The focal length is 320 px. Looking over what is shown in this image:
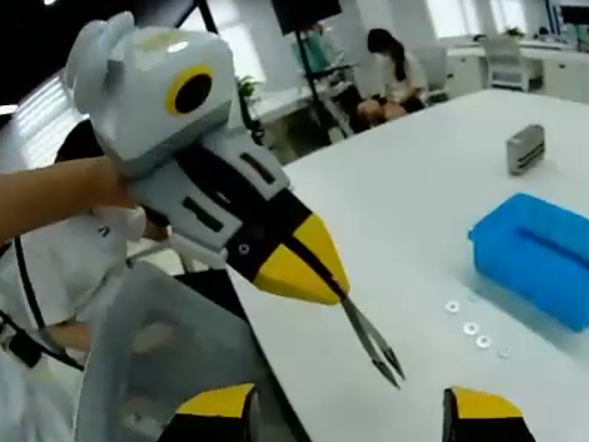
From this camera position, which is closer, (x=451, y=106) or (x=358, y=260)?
(x=358, y=260)

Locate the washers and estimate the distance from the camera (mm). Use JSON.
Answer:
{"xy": [471, 328], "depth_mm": 258}

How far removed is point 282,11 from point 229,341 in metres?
2.084

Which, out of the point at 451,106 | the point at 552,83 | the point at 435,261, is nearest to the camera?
the point at 435,261

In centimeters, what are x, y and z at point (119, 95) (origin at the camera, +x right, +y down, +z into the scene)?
(-8.2, -5.7, 12.0)

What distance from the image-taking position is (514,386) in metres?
0.189

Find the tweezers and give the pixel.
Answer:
(373, 343)

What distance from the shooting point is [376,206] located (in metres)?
0.514

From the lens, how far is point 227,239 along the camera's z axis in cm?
15.7

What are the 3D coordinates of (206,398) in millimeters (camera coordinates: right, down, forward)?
(-32, 58, 91)

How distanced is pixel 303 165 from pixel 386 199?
0.342 metres

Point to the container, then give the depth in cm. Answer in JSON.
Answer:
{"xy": [549, 255], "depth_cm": 28.1}

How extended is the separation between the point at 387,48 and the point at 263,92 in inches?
100.22

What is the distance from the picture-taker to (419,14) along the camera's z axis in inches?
135.64

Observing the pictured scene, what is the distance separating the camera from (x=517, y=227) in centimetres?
33.6

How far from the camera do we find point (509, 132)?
1.980ft

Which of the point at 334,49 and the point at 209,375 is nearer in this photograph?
the point at 209,375

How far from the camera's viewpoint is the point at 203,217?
0.530 ft

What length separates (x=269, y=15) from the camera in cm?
376.4

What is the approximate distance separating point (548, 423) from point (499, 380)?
0.207 ft
